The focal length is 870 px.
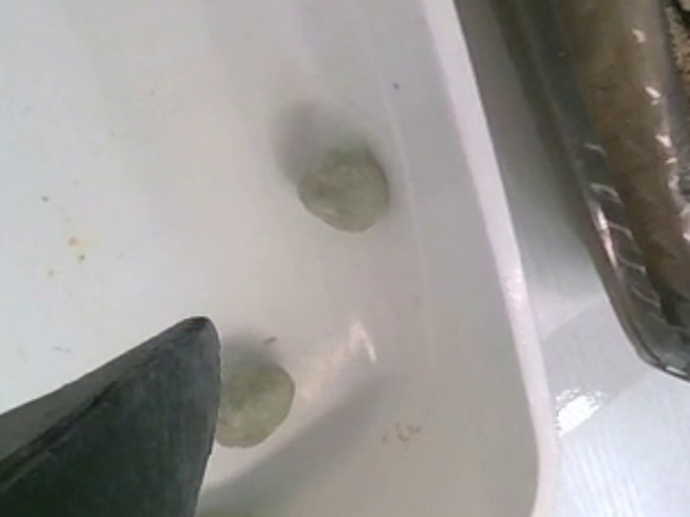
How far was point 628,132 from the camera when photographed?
242mm

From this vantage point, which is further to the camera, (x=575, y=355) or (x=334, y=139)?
(x=575, y=355)

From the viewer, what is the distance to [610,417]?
376 mm

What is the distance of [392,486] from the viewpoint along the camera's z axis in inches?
12.76

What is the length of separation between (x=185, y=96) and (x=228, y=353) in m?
0.09

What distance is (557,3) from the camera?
0.23m

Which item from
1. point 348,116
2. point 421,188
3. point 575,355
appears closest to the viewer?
point 421,188

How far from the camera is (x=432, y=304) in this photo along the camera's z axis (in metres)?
0.30

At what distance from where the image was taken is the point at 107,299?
0.951 feet

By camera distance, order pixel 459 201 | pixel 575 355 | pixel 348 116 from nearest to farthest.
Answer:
pixel 459 201, pixel 348 116, pixel 575 355

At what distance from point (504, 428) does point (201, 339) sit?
0.514ft

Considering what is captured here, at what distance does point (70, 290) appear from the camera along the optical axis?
28.5 cm

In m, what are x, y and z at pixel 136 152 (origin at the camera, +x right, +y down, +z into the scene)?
(-0.063, -0.033, 0.279)

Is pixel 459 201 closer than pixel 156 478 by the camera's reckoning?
No

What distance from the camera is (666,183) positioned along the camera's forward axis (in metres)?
0.24

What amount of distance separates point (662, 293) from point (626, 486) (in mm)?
157

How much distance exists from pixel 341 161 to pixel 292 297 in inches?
2.23

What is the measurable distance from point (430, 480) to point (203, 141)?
0.14 metres

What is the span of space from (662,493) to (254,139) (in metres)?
0.26

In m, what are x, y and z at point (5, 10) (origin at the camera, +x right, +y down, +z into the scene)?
(-0.094, -0.069, 0.256)

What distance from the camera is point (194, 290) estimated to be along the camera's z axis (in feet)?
0.98

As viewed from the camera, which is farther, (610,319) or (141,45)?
(610,319)

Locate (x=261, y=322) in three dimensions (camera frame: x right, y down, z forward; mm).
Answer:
(-28, 22, 308)
